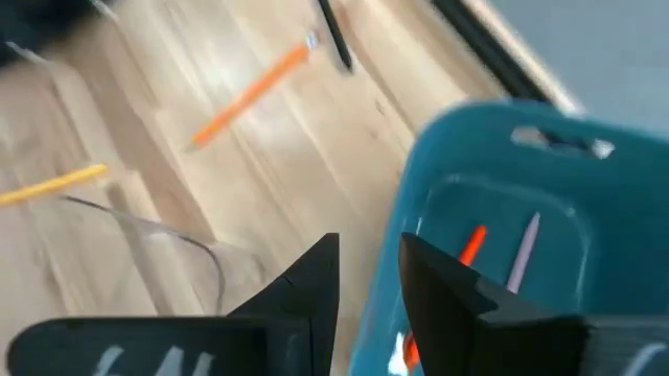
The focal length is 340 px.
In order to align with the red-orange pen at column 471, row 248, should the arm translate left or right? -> Right for the red-orange pen at column 471, row 248.
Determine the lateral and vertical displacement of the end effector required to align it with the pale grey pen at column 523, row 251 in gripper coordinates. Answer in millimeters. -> In the end effector's frame, pointing the fingers straight at the pale grey pen at column 523, row 251 calls for a shift of 153 millimetres to the right and 104 millimetres down.
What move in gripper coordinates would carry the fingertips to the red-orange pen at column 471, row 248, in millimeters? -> It's 109 millimetres to the right, 104 millimetres down and 175 millimetres forward.
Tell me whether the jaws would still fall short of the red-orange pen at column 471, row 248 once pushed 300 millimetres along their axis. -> Nope
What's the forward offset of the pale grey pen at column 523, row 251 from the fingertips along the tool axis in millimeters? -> 170 millimetres or so.
